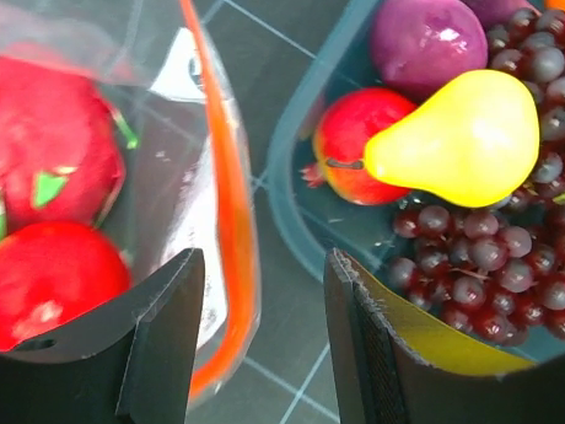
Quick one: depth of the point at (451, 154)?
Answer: about 23.8 cm
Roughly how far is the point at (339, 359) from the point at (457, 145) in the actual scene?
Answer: about 14.9 cm
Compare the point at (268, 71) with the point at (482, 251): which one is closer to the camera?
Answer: the point at (482, 251)
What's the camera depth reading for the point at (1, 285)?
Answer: about 22.2 cm
